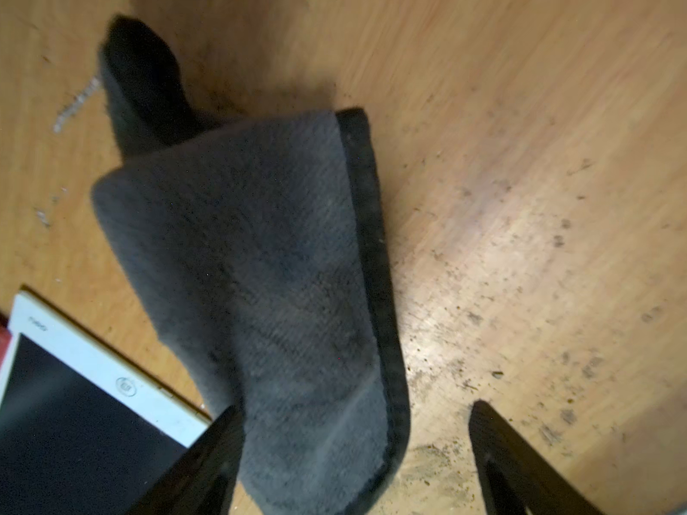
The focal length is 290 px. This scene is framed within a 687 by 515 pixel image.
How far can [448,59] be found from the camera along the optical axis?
108 mm

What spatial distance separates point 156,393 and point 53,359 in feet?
0.228

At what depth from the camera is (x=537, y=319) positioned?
0.134 metres

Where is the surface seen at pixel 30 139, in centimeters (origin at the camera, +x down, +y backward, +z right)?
(-5.4, -14.2, -15.4)

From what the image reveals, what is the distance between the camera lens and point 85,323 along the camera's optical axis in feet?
0.572

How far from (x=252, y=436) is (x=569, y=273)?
0.145 m

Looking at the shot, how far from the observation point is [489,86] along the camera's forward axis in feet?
0.355

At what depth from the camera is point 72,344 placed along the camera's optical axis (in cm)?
17.7

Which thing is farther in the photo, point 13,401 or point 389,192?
point 13,401

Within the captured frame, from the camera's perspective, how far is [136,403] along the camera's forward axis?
0.185 m

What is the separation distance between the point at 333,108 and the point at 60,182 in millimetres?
144

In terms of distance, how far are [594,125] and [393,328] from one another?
10.9 cm

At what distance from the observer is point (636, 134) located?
10.7 centimetres

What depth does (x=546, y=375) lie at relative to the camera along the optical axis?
141 millimetres

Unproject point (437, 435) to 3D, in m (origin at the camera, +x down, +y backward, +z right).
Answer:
(0.093, -0.162, 0.053)

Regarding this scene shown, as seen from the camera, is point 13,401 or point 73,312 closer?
point 73,312

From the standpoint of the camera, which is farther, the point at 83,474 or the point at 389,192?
the point at 83,474

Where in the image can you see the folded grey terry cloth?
(253, 268)
